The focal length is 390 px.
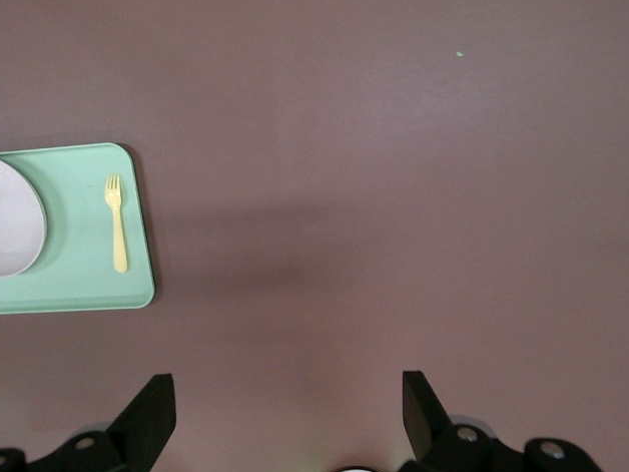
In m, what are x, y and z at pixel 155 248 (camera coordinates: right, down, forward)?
(-0.253, 0.019, 0.616)

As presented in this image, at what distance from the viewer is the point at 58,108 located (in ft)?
1.892

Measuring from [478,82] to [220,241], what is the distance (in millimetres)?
431

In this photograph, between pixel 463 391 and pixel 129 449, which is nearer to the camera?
pixel 129 449

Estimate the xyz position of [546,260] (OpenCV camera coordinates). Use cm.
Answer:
(33.9, 3.5, 56.2)

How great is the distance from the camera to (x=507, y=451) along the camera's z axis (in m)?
0.104

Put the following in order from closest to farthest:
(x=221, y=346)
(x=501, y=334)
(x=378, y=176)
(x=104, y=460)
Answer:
(x=104, y=460) → (x=378, y=176) → (x=501, y=334) → (x=221, y=346)

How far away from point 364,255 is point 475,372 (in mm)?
264

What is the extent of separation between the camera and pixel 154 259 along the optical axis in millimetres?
621

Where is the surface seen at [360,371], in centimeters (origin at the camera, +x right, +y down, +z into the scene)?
(7.5, 22.2, 63.3)

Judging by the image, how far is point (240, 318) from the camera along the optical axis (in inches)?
24.83

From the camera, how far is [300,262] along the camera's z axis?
0.598 m

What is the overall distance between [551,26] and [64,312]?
0.850 m

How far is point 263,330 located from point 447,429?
1.789ft

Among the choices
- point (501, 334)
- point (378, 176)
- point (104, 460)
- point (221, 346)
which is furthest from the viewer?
point (221, 346)

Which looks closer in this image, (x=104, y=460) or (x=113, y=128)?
(x=104, y=460)

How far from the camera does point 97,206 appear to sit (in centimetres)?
60.5

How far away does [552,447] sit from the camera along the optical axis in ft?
0.309

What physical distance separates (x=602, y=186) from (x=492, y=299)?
0.705ft

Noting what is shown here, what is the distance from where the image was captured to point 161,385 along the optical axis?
5.38 inches

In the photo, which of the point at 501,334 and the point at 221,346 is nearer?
the point at 501,334

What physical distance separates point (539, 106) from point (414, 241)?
0.801 feet

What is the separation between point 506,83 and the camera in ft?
1.680
